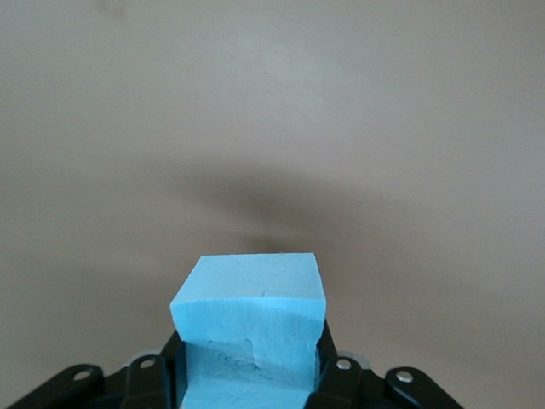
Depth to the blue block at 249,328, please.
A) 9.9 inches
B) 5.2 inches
B) 5.2 inches
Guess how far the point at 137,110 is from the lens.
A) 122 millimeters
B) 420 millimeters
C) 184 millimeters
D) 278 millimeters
D) 278 millimeters
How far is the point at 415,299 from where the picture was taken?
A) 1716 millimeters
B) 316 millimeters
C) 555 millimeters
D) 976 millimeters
B) 316 millimeters
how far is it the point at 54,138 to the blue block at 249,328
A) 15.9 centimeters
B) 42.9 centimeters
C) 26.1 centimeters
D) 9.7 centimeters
C) 26.1 centimeters
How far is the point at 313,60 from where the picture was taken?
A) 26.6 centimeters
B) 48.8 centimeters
A) 26.6 centimeters
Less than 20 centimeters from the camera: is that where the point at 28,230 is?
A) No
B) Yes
A) No
